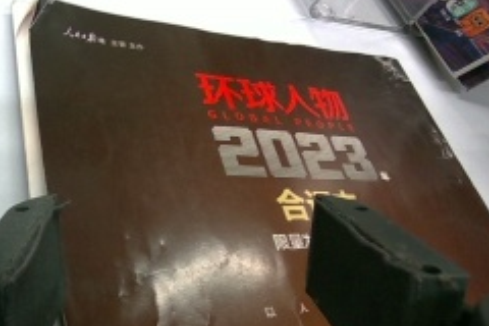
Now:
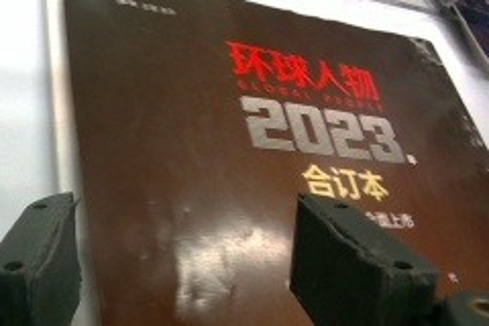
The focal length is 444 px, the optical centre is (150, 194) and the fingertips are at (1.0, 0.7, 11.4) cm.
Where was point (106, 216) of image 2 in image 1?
[81, 255]
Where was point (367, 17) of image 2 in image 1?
[334, 39]
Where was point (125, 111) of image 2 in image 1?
[96, 147]
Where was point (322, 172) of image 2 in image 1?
[296, 195]
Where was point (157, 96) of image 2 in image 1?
[129, 131]
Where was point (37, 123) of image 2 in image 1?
[6, 159]
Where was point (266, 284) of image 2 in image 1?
[245, 313]
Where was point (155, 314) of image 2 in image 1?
out of view
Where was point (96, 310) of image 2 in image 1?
out of view
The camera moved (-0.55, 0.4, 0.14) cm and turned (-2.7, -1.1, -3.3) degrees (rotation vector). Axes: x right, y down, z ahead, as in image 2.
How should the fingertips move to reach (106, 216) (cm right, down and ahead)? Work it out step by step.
Match in image 1: (81, 255)
Lens distortion: small
With the camera's turn undone = (81, 255) rotated by (2.7, 1.1, 3.3) degrees = (87, 230)
Shift in x = 87 − 106 = -19 px
Pixels from centre = 87 − 150 = -63 px
Depth = (focal length × move right − pixels from centre × move ahead) ÷ shift = (444 × (-0.55) − (-63) × 0.14) ÷ (-19) = (-244.2 − (-8.82)) ÷ (-19) = -235.38 ÷ (-19) = 12.4 cm
Right of the camera = (x − centre x) × depth ÷ focal length = (106 − 150) × 12.4 ÷ 444 = -1.2 cm
Down from the camera = (y − centre y) × depth ÷ focal length = (216 − 194) × 12.4 ÷ 444 = 0.6 cm
From the fingertips = (right, down, depth) − fingertips = (-1.2, 0.6, 12.4) − (1.0, 0.7, 11.4) = (-2.2, -0.1, 1.0) cm
Would the fingertips close on that exact spot? maybe
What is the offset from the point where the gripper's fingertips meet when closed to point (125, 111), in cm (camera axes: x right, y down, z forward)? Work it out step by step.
Match in image 1: (96, 147)
Lens distortion: small
With the camera's turn undone = (96, 147) rotated by (2.7, 1.1, 3.3) degrees = (108, 123)
Shift in x = 108 − 125 = -17 px
Pixels from centre = 108 − 150 = -42 px
Depth = (focal length × move right − pixels from centre × move ahead) ÷ shift = (444 × (-0.55) − (-42) × 0.14) ÷ (-17) = (-244.2 − (-5.88)) ÷ (-17) = -238.32 ÷ (-17) = 14.0 cm
Right of the camera = (x − centre x) × depth ÷ focal length = (125 − 150) × 14.0 ÷ 444 = -0.8 cm
Down from the camera = (y − centre y) × depth ÷ focal length = (111 − 194) × 14.0 ÷ 444 = -2.6 cm
From the fingertips = (right, down, depth) − fingertips = (-0.8, -2.6, 14.0) − (1.0, 0.7, 11.4) = (-1.8, -3.3, 2.6) cm
Would the fingertips close on that exact spot? no
